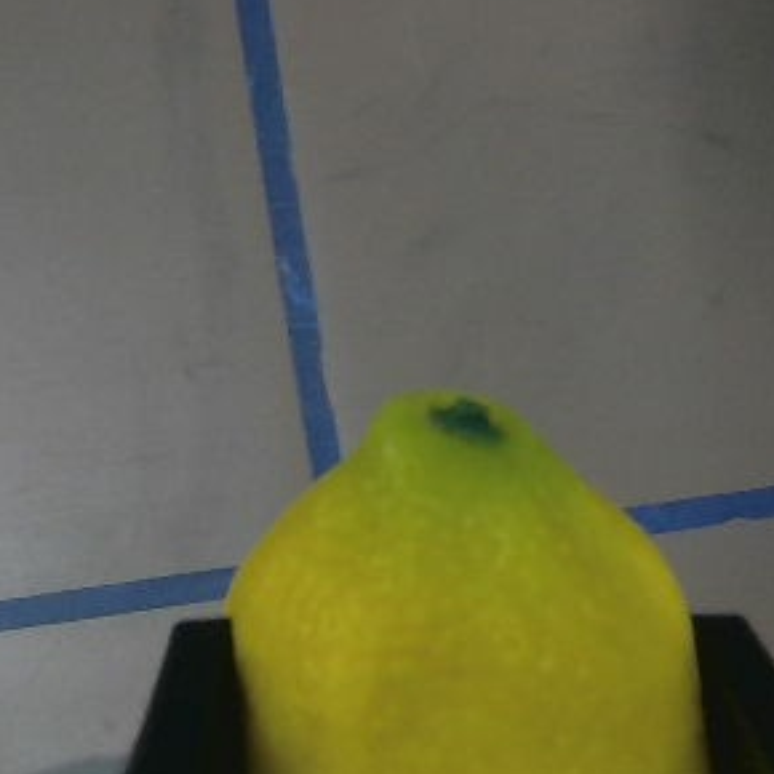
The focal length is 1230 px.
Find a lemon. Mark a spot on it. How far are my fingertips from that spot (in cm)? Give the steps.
Where the fingertips would meet: at (460, 690), depth: about 16.0 cm
Lemon: at (471, 668), depth: about 12.4 cm
Forward = object depth - fingertip depth = 12.4 - 16.0 = -3.6 cm
Right of the fingertips: about -0.1 cm
Down from the fingertips: about -1.6 cm
Total distance = sqrt(forward^2 + right^2 + down^2) = sqrt((-3.6)^2 + (-0.1)^2 + (-1.6)^2) = 3.9 cm
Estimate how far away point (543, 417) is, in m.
0.38
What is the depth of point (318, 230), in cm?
36.8
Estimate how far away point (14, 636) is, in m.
0.38
